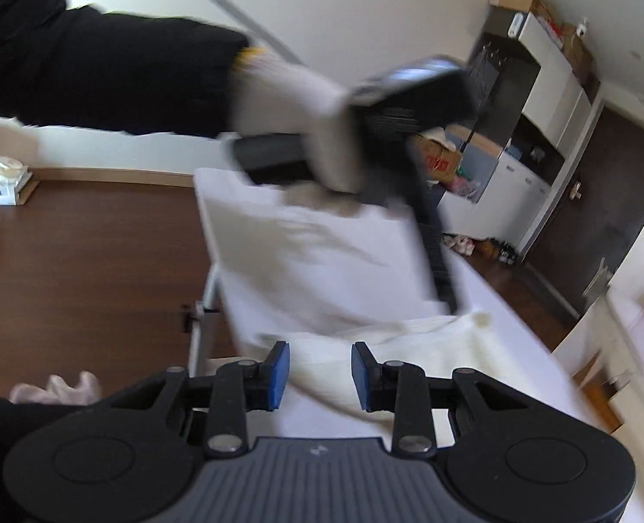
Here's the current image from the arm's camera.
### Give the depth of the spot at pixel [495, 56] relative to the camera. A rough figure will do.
It's 1.8 m away.

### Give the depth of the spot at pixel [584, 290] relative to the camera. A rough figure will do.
It's 2.3 m away.

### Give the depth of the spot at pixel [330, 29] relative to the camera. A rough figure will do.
It's 1.4 m away.

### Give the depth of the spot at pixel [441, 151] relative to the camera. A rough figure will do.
It's 1.8 m away.

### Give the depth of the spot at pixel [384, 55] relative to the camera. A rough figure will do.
It's 1.6 m away.

